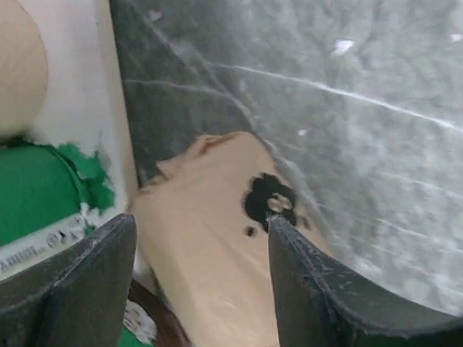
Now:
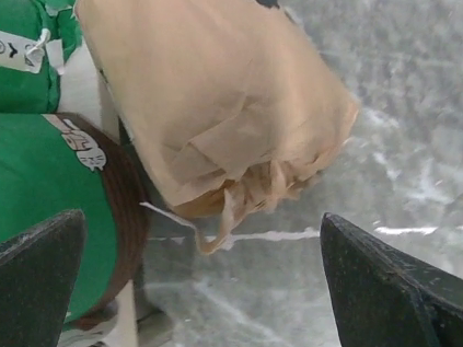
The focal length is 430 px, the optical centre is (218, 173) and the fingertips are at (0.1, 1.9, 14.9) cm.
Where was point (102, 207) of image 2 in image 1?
out of view
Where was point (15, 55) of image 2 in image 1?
[64, 238]
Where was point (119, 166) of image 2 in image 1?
[164, 325]
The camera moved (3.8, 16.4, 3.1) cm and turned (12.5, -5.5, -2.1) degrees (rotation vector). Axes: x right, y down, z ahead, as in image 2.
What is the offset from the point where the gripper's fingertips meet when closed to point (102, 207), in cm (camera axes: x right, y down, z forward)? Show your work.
Match in image 1: out of view, so can't triangulate
Depth by eye ≈ 20.9 cm
Right of the camera = (x − centre x) × depth / focal length = (102 − 218) × 20.9 / 430 = -5.6 cm
Down from the camera = (y − centre y) × depth / focal length = (207 − 173) × 20.9 / 430 = 1.7 cm
Offset = (right, down, depth) − fingertips = (-5.6, 1.7, 20.9) − (0.1, 1.9, 14.9) = (-5.7, -0.2, 6.0) cm
Would closing now pinch that exact spot? no
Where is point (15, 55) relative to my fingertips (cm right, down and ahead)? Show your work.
Match in image 1: (64, 238)
Lens distortion: small
Without the rotation = (64, 238) rotated by (-12.5, 5.5, 2.1) degrees = (98, 330)
Disparity in y = 330 − 55 = 275 px
Pixels from centre = 330 − 173 = 157 px
Depth = (focal length × move down − pixels from centre × move ahead) / disparity = (430 × 16.4 − 157 × 3.1) / 275 = (7052 − 486.7) / 275 = 6565.3 / 275 = 23.9 cm
Right of the camera ≈ -11.4 cm
Down from the camera ≈ -6.7 cm
Offset = (right, down, depth) − fingertips = (-11.4, -6.7, 23.9) − (0.1, 1.9, 14.9) = (-11.5, -8.6, 9.0) cm
Would closing now pinch that exact spot? no
